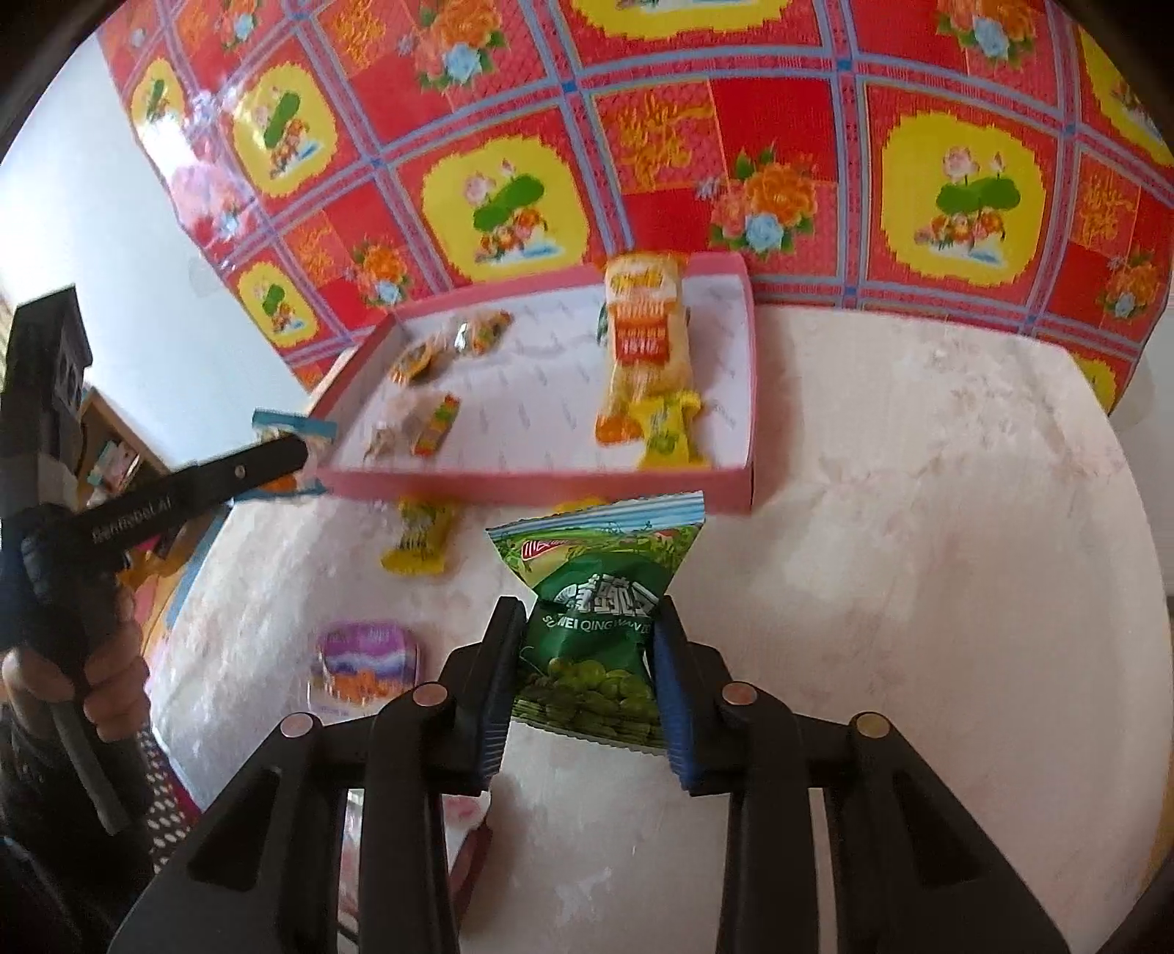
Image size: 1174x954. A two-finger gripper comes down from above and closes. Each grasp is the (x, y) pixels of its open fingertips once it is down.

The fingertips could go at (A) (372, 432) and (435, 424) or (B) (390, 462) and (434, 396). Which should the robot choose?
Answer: B

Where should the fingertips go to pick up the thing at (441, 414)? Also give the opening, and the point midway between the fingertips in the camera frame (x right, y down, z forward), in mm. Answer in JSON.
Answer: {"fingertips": [[383, 472], [445, 386]], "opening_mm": 72, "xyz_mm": [-106, -40, 263]}

